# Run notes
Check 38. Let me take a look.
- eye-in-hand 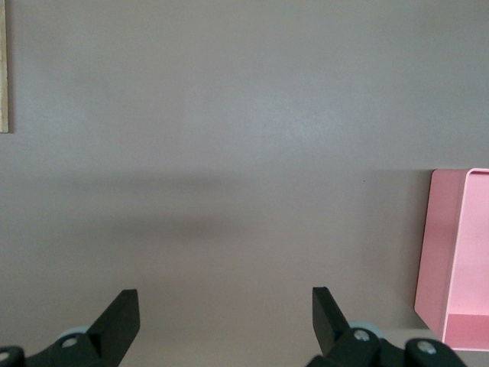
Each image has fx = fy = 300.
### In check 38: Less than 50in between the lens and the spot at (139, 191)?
yes

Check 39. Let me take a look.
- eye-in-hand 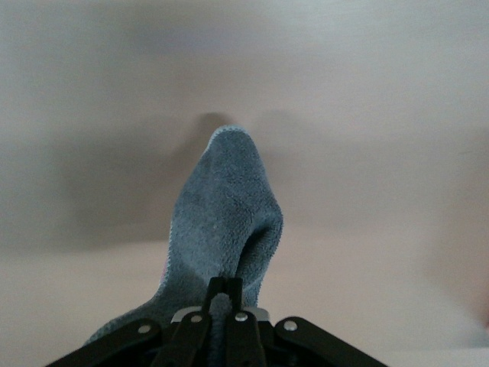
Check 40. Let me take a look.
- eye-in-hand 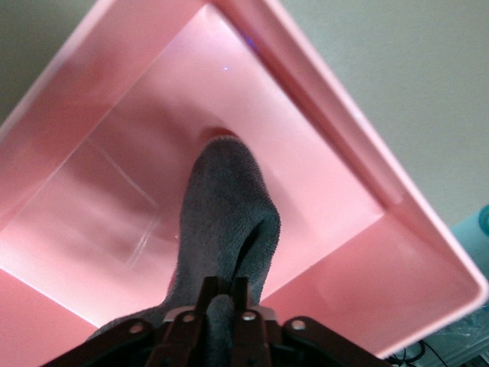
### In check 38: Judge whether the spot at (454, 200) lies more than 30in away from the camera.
no

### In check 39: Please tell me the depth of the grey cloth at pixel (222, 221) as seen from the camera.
approximately 6.4in

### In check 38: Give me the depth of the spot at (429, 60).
approximately 21.5in

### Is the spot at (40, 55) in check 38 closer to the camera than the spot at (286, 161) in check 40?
no

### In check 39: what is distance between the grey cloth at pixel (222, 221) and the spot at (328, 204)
approximately 5.8in

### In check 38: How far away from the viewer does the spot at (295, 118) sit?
approximately 22.0in

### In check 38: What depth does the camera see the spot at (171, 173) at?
approximately 22.5in

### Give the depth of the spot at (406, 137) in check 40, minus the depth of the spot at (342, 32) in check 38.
-11.7in

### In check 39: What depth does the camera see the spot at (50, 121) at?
approximately 9.1in

